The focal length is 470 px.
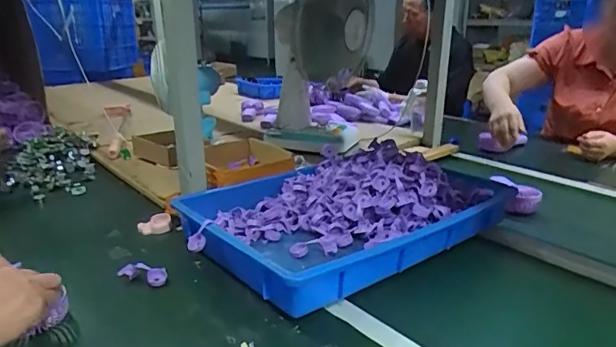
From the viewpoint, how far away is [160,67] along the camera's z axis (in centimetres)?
120.8

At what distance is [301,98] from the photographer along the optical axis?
1.31 meters

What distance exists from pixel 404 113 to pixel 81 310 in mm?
1033

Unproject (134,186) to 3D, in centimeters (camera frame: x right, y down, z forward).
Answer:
(-41.5, 3.0, 112.5)

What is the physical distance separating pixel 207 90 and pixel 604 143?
3.477 feet

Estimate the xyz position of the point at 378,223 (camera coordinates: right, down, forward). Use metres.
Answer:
(0.123, 0.087, 0.817)

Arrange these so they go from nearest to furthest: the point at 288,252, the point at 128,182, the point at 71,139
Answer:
1. the point at 288,252
2. the point at 128,182
3. the point at 71,139

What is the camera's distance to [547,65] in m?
1.42

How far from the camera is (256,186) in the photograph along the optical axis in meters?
0.93

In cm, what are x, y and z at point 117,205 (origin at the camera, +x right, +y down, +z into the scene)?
(-40.7, 6.8, 100.7)

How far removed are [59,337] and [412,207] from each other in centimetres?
56.3

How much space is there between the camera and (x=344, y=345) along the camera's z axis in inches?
22.63

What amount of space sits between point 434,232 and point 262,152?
0.55m

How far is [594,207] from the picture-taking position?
1019 mm

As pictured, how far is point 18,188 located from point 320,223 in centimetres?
80.4

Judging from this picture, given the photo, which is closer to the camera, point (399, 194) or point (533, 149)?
point (399, 194)

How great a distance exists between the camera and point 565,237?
37.20 inches

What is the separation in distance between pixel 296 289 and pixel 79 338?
296 mm

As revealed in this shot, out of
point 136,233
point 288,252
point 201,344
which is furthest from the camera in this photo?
point 136,233

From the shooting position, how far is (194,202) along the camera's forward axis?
0.87 metres

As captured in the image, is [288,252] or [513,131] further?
[513,131]

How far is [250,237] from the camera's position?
0.82 metres

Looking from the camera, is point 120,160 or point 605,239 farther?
point 120,160
